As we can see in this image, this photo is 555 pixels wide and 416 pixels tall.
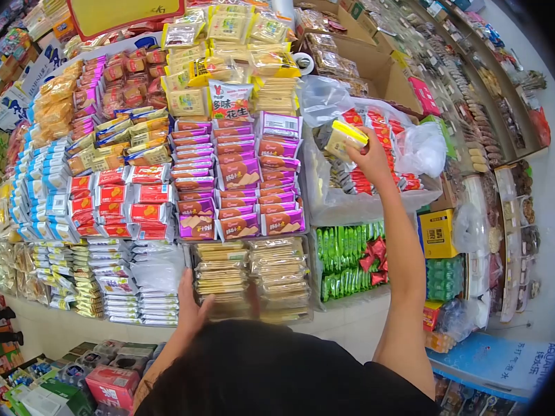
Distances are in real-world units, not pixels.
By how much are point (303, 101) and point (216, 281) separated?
491mm

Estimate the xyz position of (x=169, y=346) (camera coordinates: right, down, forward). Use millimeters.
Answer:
(-235, 310, 354)

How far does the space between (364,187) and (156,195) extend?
1.705ft

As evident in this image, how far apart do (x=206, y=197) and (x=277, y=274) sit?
0.794 feet

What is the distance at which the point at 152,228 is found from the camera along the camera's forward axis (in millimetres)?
399

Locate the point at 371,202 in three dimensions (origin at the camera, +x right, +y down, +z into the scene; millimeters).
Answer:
(231, -14, 486)

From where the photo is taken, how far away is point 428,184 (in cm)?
58.0

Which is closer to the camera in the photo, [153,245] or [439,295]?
[153,245]

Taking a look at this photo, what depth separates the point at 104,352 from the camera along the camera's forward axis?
31.81 inches

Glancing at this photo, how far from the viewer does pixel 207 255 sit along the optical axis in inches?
18.29

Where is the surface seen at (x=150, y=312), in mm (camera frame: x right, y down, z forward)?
(-340, 281, 449)

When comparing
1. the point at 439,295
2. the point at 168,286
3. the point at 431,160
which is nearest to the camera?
the point at 168,286

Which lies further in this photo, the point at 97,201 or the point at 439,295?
the point at 439,295

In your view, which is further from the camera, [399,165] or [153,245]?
[399,165]

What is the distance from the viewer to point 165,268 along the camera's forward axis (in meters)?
0.430

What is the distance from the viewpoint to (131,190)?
360 millimetres

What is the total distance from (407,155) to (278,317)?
22.37 inches

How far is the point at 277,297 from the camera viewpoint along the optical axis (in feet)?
1.577

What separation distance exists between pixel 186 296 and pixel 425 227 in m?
1.616

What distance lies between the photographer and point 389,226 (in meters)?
0.366

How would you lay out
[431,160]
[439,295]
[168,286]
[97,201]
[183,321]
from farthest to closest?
[439,295], [431,160], [168,286], [183,321], [97,201]

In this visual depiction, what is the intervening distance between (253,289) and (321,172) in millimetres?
338

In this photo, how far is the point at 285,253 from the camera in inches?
19.43
